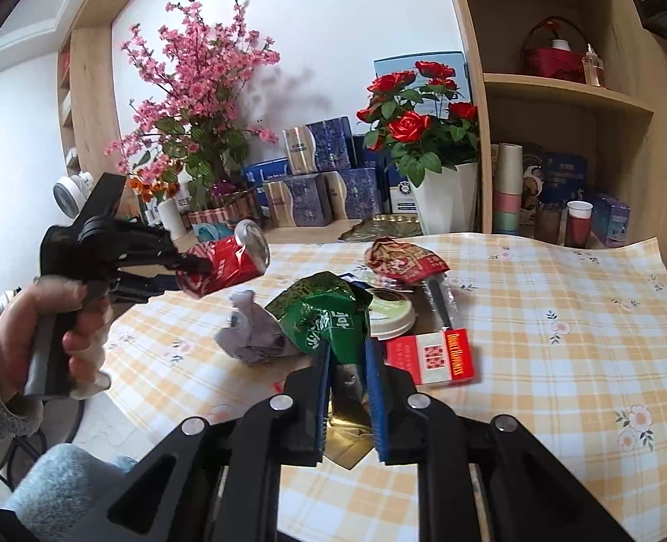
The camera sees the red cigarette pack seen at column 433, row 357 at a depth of 0.27 metres.
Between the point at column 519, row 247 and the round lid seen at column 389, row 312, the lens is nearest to the round lid seen at column 389, row 312.
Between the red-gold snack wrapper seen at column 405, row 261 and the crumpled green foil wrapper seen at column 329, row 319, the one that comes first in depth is the crumpled green foil wrapper.
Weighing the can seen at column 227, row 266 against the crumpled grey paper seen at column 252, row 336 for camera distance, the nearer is the can.
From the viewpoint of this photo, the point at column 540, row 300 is 0.35 metres away.
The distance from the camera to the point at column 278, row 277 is 0.57 metres.
